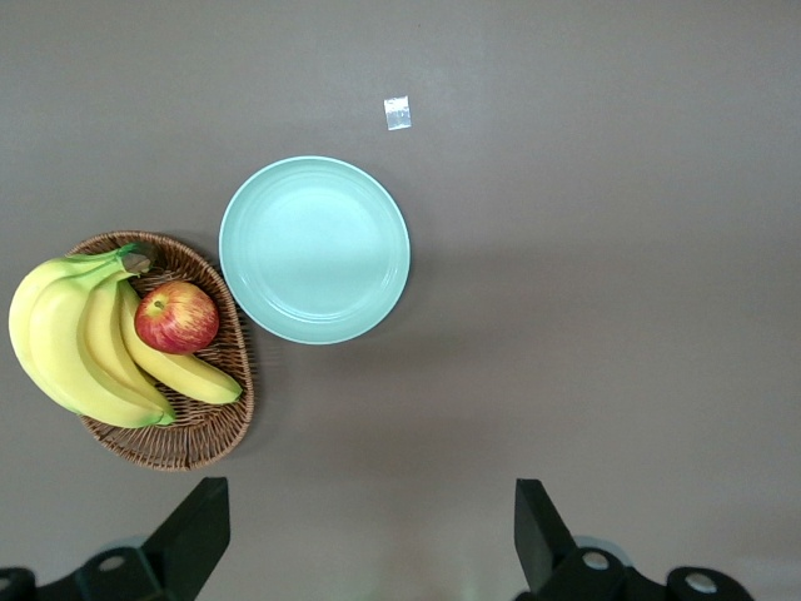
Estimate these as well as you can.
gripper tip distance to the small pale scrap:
42 cm.
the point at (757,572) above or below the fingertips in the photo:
Below.
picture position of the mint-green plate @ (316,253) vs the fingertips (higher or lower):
Higher.
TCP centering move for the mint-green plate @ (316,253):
9 cm to the left, then 9 cm up.
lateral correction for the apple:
Left.
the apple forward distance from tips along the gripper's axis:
32 cm.
